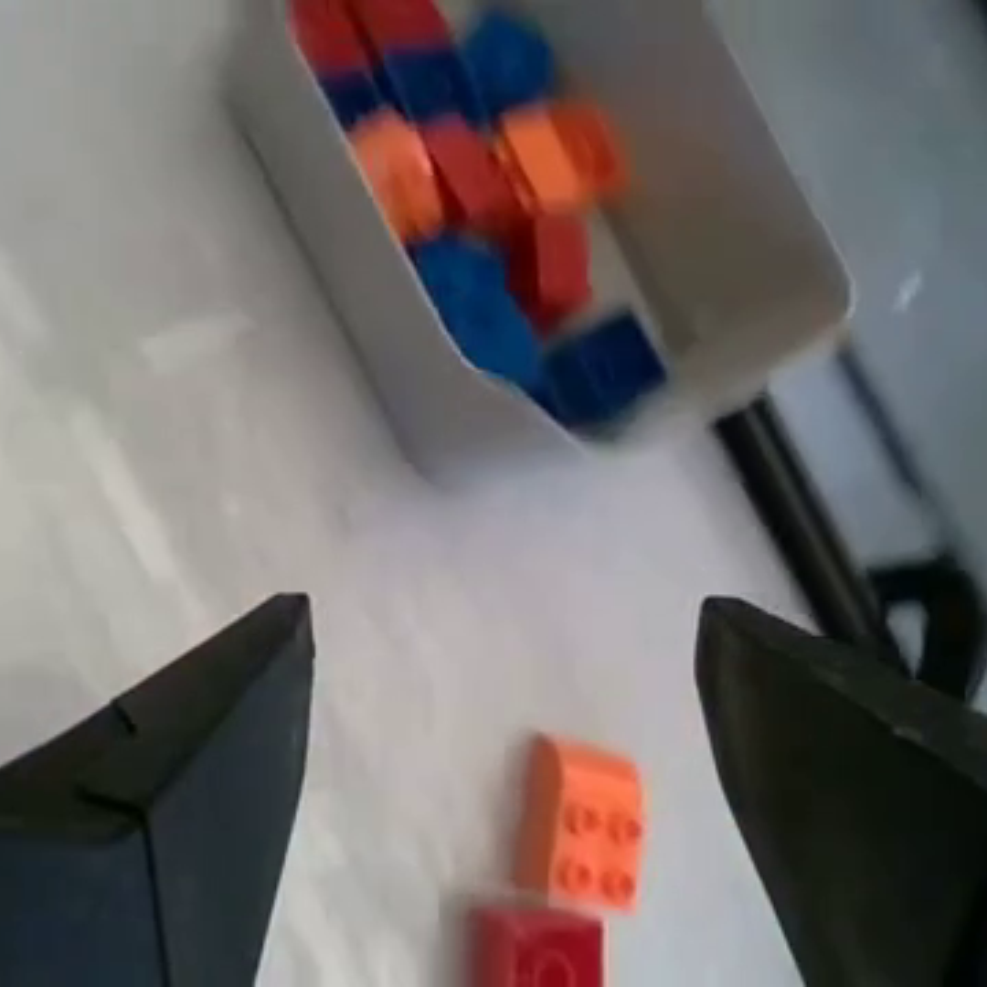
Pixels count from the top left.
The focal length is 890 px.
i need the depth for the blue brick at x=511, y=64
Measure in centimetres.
Approximately 32.2 cm.
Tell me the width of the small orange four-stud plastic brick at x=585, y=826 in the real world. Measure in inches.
Approximately 1.5 in.
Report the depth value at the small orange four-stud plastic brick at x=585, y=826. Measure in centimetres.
Approximately 27.2 cm.
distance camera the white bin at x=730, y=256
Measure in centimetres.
Approximately 31.4 cm.
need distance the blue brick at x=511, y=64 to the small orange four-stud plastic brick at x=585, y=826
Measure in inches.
Approximately 10.4 in.
